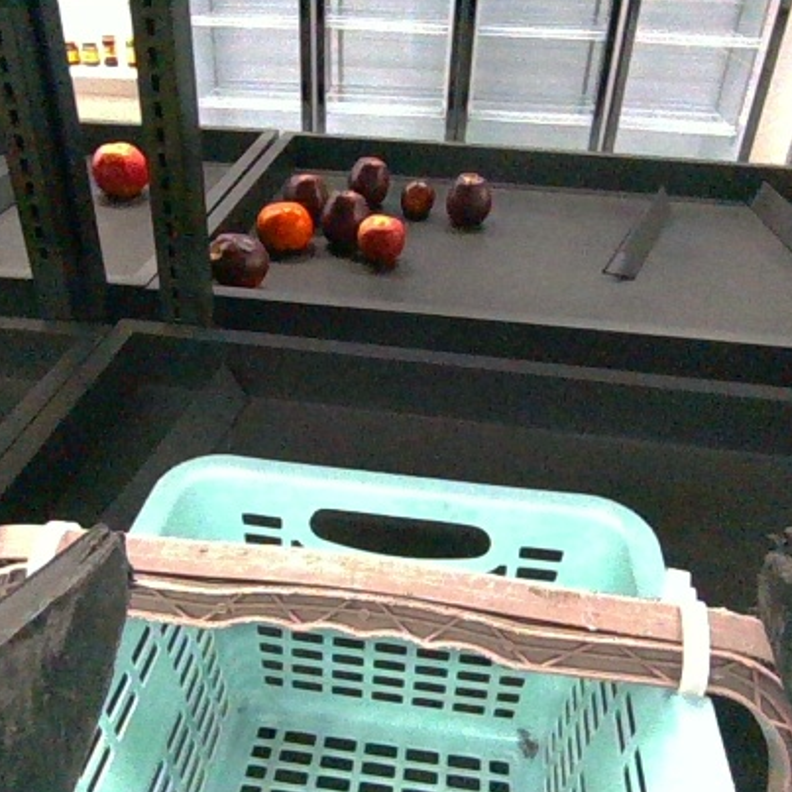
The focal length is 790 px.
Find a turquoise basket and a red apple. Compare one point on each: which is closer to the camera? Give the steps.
Turquoise basket: at (248, 734), depth: about 53.3 cm
Red apple: at (380, 238), depth: about 128.1 cm
Comparison: 53.3 < 128.1
Answer: turquoise basket
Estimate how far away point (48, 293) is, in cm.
89.7
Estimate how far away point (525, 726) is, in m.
0.525
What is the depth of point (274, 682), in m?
0.557
